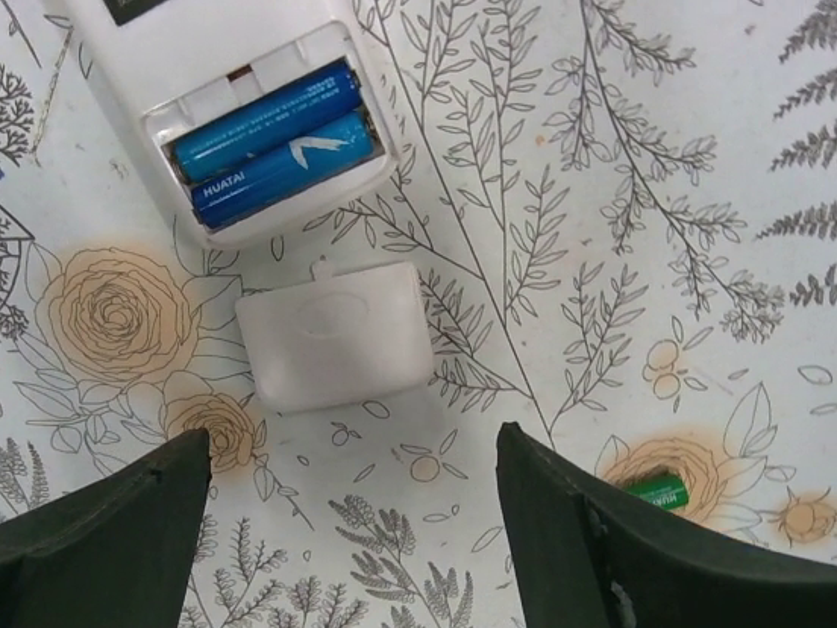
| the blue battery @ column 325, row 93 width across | 1 centimetre |
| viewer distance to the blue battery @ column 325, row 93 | 13 centimetres |
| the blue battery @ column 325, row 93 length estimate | 4 centimetres |
